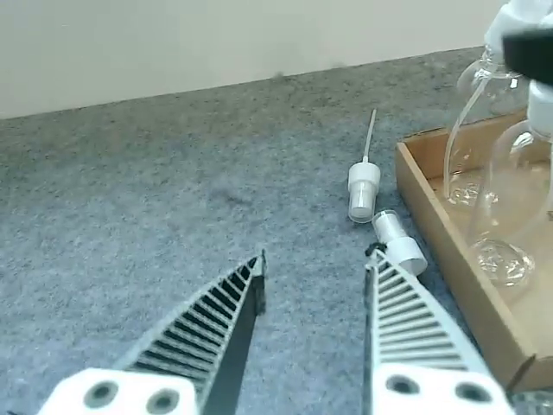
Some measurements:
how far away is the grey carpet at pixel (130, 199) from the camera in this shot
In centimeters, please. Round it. 33
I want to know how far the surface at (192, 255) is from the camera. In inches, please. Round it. 11
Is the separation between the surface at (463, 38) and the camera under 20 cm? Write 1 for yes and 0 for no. 0
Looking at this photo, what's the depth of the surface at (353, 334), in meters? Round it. 0.21
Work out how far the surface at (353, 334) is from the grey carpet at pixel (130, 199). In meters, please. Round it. 0.21
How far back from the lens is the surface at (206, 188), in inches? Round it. 13
